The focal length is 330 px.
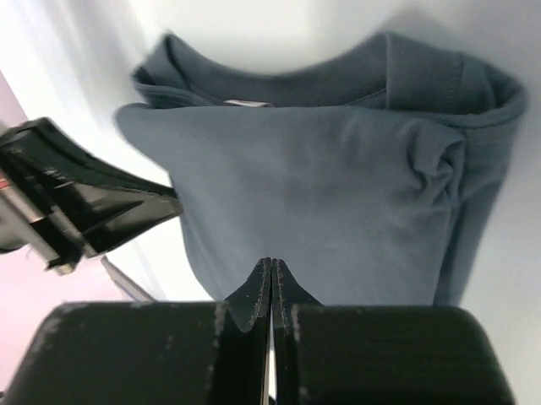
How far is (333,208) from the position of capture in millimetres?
168

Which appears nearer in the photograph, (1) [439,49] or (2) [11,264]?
(1) [439,49]

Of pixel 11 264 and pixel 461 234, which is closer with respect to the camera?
pixel 461 234

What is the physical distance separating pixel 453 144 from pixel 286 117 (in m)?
0.071

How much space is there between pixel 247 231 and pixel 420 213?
0.108 m

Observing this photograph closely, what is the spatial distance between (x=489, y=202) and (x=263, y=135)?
104 mm

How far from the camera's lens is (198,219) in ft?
0.837

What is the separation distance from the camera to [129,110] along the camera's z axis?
0.698 feet

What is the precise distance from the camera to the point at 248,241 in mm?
219

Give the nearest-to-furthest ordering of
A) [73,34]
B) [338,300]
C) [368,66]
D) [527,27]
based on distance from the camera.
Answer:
1. [527,27]
2. [368,66]
3. [338,300]
4. [73,34]

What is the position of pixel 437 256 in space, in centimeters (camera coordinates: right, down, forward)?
(7.5, 2.4, 15.2)

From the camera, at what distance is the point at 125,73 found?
294mm

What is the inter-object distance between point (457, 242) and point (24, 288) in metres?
0.905

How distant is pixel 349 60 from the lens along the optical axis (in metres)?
0.147

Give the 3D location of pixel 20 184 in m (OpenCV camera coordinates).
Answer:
(-0.171, -0.014, 0.220)

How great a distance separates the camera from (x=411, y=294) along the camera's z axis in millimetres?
169

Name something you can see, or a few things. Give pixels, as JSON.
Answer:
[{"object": "pale neck label", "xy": [246, 103]}]

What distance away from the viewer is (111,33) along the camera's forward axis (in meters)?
0.273
